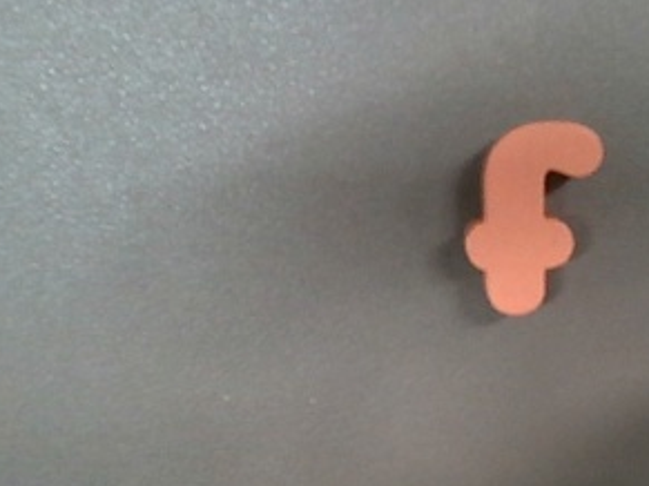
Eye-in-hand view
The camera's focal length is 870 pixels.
A straight line from the surface at (534, 357) to the surface at (612, 484) would be 3 centimetres long.
In this image, the depth of the surface at (155, 81) is roughly 15 centimetres.
In this image, the depth of the surface at (114, 152) is roughly 15 centimetres.
